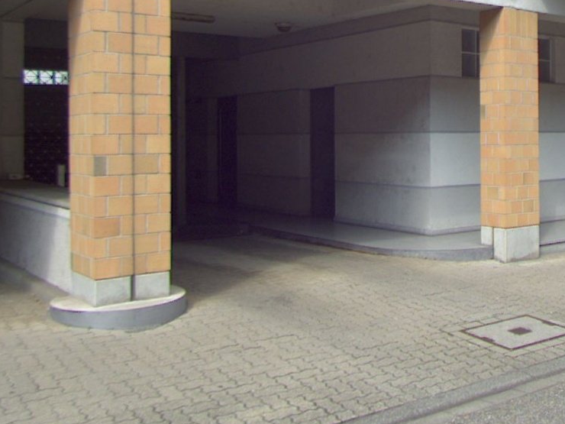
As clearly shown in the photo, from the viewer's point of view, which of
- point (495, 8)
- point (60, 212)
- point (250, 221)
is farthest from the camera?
point (250, 221)

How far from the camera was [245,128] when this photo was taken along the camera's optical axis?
13.6 metres

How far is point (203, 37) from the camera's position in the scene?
13.3 metres

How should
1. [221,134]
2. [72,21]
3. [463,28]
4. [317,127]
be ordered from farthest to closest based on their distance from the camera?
[221,134] > [317,127] > [463,28] > [72,21]

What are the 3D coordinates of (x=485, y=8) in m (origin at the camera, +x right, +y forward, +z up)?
(2.33, 8.32, 2.24)

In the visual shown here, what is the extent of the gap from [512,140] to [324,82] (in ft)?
12.6

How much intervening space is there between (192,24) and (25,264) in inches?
196

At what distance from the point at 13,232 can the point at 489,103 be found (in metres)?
5.24

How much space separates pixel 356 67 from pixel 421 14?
1534 millimetres

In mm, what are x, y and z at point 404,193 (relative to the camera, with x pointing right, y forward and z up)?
(1623, 9951, 227)

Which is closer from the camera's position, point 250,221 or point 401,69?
point 401,69

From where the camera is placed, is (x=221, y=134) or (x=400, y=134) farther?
(x=221, y=134)

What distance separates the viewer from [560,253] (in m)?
8.79

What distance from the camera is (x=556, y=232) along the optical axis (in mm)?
9387

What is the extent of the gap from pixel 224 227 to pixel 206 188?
329 cm

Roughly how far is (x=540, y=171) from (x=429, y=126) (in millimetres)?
1567

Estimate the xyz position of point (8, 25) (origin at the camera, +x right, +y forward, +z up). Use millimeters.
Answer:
(-3358, 9888, 2244)

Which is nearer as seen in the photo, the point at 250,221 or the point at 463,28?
the point at 463,28

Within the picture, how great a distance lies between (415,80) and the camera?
31.4ft

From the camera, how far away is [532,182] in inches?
333

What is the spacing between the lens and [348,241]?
9.13 m

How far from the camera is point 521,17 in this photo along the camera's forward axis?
8.19 meters

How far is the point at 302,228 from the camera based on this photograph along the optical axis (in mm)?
12159
